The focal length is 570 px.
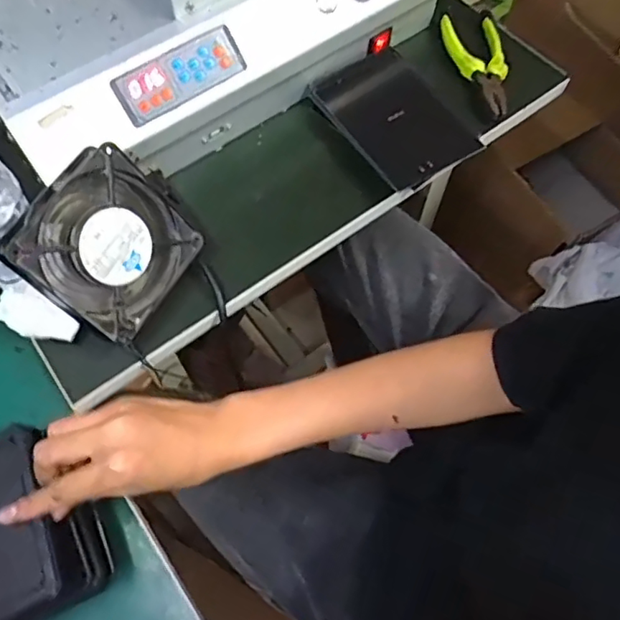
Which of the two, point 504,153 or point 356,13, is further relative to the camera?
point 504,153

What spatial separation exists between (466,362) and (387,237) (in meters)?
0.275

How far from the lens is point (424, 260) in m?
0.637

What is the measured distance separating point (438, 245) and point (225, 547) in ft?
1.308

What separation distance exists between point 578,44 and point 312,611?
82.3cm

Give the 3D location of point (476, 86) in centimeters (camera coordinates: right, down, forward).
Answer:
(17.3, -23.2, 58.7)

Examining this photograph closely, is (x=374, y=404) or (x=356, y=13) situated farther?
(x=356, y=13)

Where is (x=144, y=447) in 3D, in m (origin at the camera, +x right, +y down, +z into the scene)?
(-0.105, 0.087, 0.359)

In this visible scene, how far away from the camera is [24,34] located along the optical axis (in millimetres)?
469

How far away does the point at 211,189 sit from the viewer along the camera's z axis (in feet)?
1.813

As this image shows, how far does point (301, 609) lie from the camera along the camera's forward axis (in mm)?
536

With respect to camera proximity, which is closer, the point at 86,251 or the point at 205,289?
the point at 86,251

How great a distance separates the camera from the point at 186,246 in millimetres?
488

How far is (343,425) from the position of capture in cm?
40.9

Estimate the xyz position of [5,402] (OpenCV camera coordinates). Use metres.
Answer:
(-0.266, 0.080, 0.488)

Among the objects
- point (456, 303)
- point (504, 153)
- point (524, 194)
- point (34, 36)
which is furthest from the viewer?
point (504, 153)

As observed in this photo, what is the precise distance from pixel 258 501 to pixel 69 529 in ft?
0.643

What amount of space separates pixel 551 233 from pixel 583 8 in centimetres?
46.3

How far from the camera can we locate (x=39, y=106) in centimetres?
43.9

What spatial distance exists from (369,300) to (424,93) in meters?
0.229

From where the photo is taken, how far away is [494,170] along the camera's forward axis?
2.570 ft

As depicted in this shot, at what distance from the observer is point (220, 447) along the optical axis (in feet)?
1.260

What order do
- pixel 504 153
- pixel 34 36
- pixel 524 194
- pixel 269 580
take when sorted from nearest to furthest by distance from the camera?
1. pixel 34 36
2. pixel 269 580
3. pixel 524 194
4. pixel 504 153
